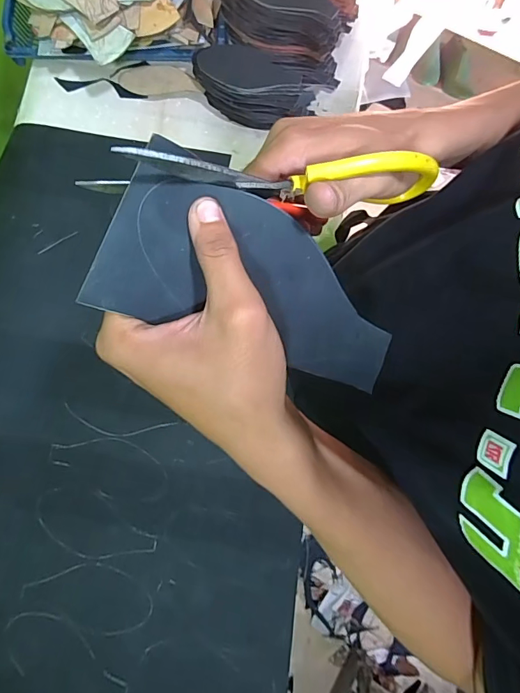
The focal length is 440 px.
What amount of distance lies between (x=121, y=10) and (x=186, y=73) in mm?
159

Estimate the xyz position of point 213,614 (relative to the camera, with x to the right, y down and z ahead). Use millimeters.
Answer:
(-69, 334, 677)

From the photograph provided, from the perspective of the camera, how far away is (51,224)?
2.163 feet

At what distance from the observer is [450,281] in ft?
0.948

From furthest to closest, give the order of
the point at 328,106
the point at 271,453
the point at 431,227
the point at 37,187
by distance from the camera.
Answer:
the point at 328,106 > the point at 37,187 > the point at 431,227 > the point at 271,453

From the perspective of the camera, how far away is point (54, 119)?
2.181 ft

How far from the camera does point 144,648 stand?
0.668 metres

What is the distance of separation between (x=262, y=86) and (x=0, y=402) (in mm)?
626

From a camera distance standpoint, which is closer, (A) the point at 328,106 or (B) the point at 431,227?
(B) the point at 431,227

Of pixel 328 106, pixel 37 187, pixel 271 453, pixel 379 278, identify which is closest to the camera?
pixel 271 453

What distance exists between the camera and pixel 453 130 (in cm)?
27.6

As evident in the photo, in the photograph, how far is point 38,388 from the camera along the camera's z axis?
0.666 meters

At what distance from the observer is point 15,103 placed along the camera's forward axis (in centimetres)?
111.5

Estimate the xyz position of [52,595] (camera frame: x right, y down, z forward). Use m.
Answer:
(-0.282, 0.311, 0.653)

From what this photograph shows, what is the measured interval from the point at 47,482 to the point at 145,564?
0.179m

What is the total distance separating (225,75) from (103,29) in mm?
197

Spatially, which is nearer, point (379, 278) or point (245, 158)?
point (379, 278)

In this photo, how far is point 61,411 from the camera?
0.674m

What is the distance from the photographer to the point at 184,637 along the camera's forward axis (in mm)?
675

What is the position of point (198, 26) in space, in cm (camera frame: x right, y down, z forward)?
(-9.7, -51.7, 59.1)

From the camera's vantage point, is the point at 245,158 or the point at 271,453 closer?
the point at 271,453

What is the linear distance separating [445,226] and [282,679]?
0.630 metres

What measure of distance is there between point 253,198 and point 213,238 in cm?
4.0
